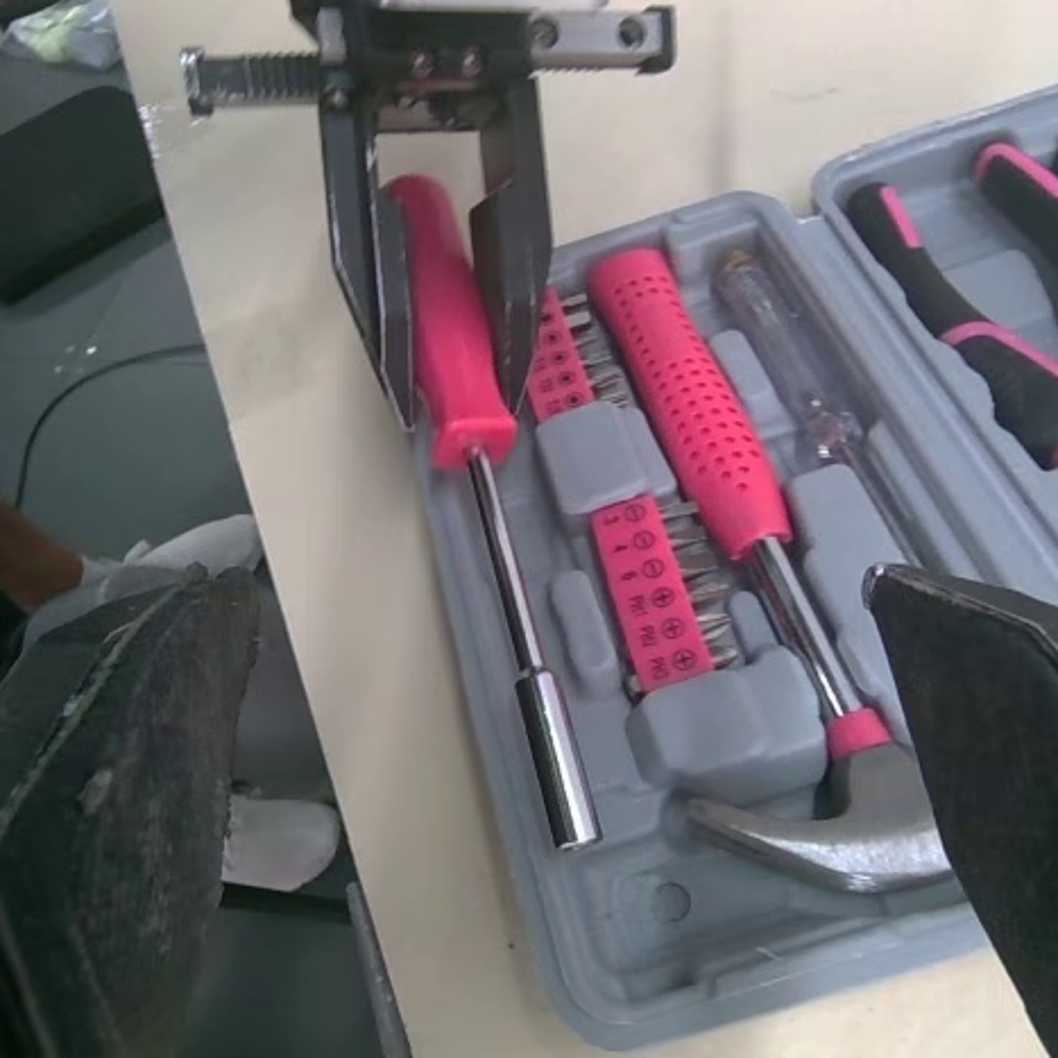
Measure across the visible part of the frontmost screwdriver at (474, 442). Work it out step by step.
True size: about 16.1 cm
Opposite edges: (420, 178), (558, 846)
Apparent size = sqrt((558 - 420)^2 + (846 - 178)^2) = 682 px
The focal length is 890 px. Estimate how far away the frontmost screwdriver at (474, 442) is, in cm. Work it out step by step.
Distance from the camera = focal length * true size / apparent size = 890 * 16.1 / 682 = 21.0 cm
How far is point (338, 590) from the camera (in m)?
0.238
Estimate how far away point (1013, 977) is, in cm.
7.4
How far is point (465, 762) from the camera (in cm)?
20.7
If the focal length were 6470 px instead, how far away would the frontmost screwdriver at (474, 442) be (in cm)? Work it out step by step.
Distance from the camera = focal length * true size / apparent size = 6470 * 16.1 / 682 = 152.7 cm
